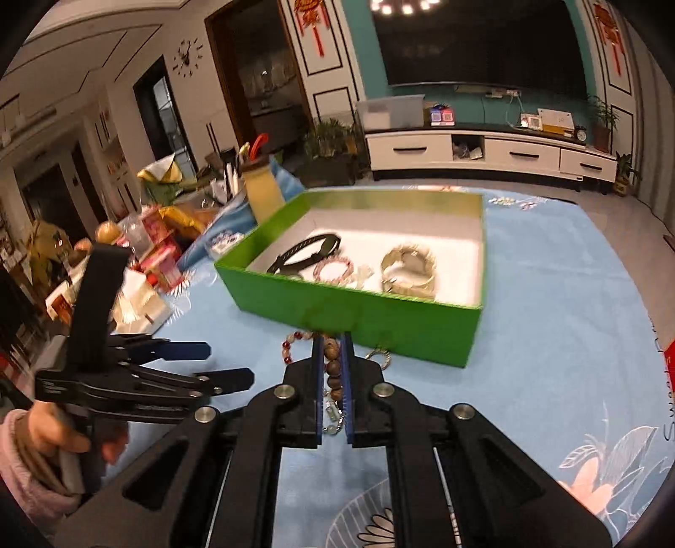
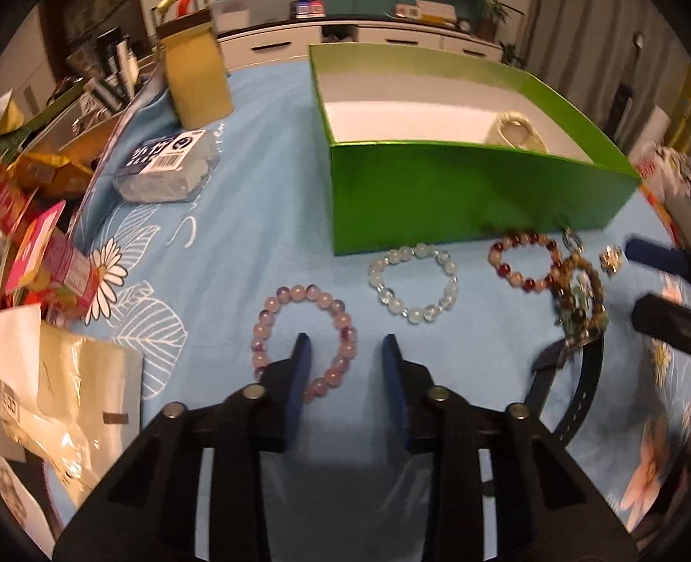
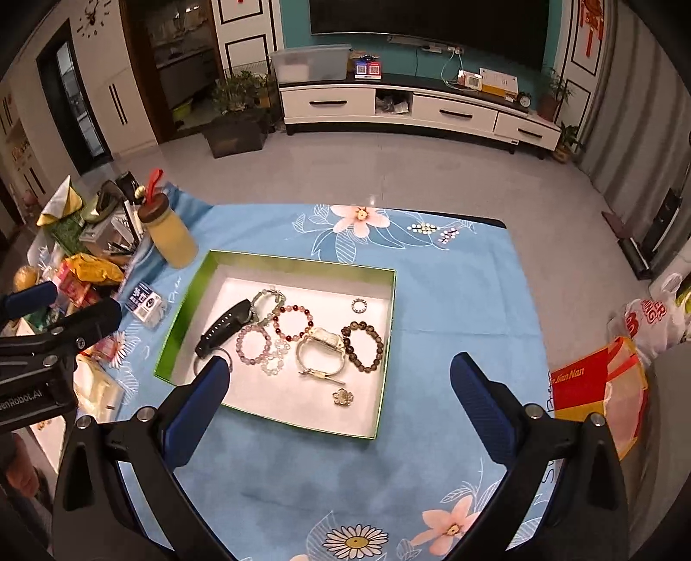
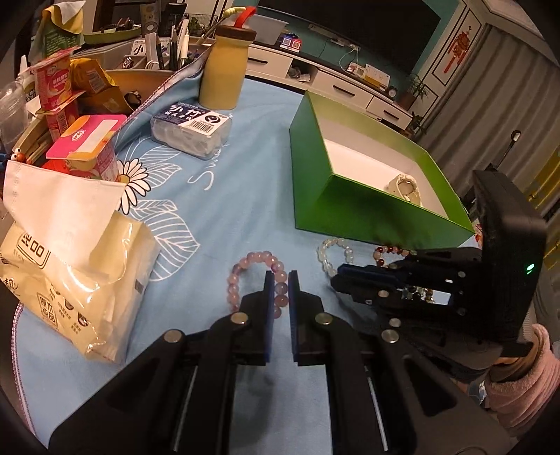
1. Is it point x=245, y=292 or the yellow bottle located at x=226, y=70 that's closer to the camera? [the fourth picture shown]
point x=245, y=292
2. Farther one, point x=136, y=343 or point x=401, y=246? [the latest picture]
point x=401, y=246
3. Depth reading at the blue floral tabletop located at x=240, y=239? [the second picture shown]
~15.8 cm
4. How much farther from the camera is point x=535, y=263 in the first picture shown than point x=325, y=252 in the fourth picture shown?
5.6 cm
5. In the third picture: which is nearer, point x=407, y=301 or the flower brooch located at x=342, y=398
the flower brooch located at x=342, y=398
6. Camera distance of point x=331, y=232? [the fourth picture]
~21.3 cm
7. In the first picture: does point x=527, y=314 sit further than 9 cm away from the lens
yep
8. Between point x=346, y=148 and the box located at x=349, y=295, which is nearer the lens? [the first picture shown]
the box located at x=349, y=295
